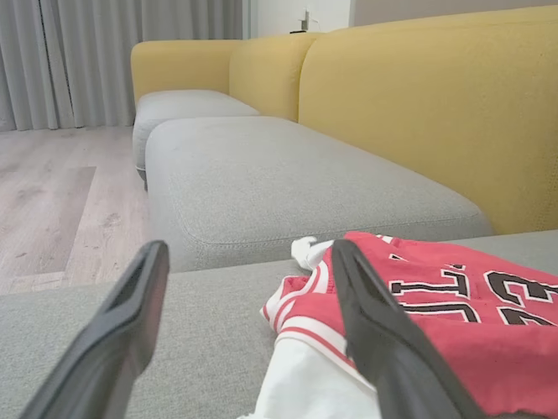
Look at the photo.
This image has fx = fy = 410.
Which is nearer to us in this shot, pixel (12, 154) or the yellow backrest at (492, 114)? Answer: yellow backrest at (492, 114)
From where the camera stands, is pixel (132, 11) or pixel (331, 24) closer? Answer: pixel (331, 24)
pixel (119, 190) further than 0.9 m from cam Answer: yes
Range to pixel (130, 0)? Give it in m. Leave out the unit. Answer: 3.22
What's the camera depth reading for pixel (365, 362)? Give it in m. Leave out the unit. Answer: 0.08
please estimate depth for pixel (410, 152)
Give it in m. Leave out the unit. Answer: 1.02
